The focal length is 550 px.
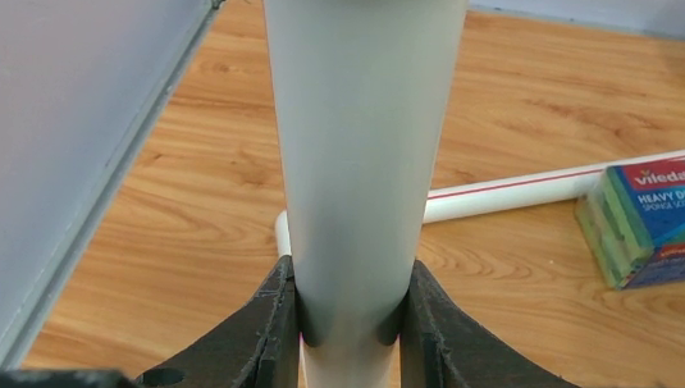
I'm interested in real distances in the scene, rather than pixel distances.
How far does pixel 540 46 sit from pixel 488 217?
23.2 cm

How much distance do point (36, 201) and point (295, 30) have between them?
44.5 centimetres

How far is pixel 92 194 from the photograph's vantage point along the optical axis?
49.9 centimetres

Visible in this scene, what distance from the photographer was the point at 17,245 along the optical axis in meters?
0.43

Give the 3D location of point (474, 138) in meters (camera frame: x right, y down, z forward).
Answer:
(0.120, -0.049, 0.498)

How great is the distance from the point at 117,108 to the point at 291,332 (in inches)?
19.09

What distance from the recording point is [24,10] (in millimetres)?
403

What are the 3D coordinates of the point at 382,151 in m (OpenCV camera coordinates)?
(0.006, -0.006, 0.080)

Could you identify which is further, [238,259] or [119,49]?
[119,49]

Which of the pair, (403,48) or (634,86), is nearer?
(403,48)

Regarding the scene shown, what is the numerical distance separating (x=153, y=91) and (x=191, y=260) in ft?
0.72

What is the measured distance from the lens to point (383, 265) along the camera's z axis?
0.344 feet

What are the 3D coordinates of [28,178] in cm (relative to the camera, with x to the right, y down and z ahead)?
(-24.2, -1.2, 43.2)

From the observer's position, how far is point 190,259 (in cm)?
42.7

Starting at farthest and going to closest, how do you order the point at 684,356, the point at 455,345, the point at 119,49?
the point at 119,49 > the point at 684,356 > the point at 455,345

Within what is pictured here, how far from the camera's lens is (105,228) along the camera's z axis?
444mm

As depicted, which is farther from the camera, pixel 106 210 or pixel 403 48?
pixel 106 210

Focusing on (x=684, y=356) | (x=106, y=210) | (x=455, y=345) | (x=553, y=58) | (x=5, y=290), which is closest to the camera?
(x=455, y=345)

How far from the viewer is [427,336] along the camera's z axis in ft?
0.32

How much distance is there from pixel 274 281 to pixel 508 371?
0.06 meters

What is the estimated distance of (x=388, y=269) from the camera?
0.352 feet

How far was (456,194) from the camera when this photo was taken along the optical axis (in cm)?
43.3
